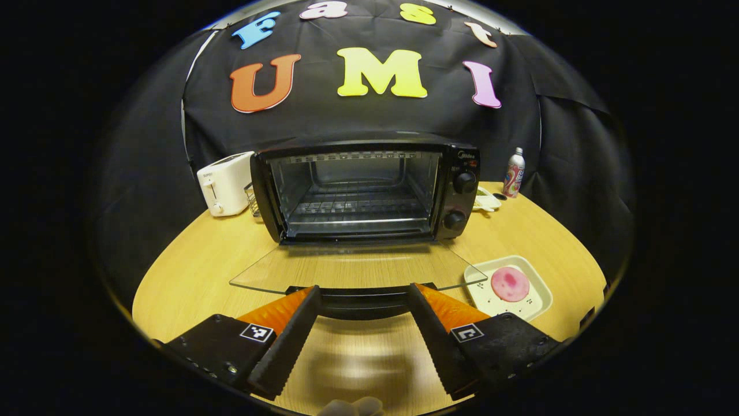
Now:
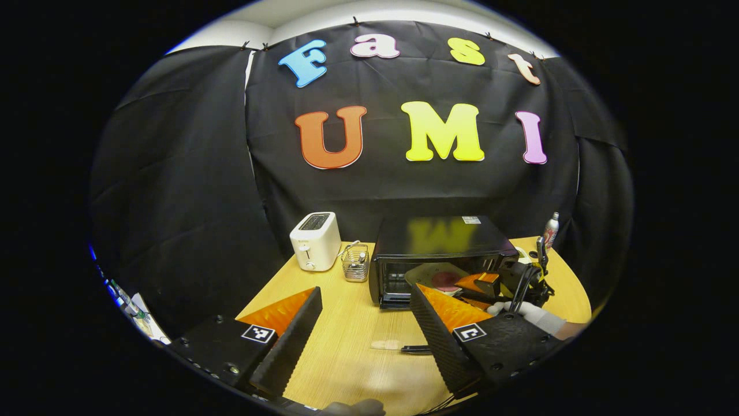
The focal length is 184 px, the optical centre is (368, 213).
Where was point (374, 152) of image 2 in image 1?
[305, 92]
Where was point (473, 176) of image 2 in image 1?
[415, 112]
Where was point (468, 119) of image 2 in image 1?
[409, 62]
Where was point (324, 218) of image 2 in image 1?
[239, 155]
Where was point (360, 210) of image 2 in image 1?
hidden
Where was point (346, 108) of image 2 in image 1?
[281, 58]
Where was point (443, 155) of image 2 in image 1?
[380, 90]
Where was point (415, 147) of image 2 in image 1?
[348, 83]
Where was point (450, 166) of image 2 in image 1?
[388, 102]
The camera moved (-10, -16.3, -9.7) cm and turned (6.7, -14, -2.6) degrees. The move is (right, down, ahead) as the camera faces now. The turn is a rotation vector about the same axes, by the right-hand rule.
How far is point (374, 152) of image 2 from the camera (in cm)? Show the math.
Match in image 1: (305, 92)
Lens distortion: too large to triangulate
Estimated depth ≈ 66.0 cm
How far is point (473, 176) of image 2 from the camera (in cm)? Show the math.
Match in image 1: (415, 112)
Lens distortion: too large to triangulate
Estimated depth ≈ 63.4 cm
